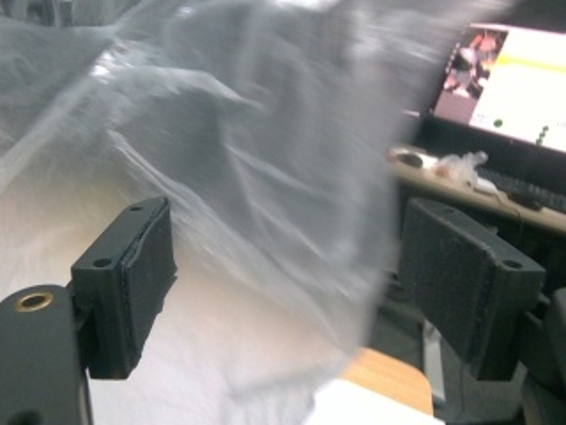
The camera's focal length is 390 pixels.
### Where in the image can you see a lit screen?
554,87

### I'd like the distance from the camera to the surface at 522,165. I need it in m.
1.38

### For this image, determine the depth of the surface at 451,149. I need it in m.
1.46

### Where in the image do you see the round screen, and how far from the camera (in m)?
Not visible.

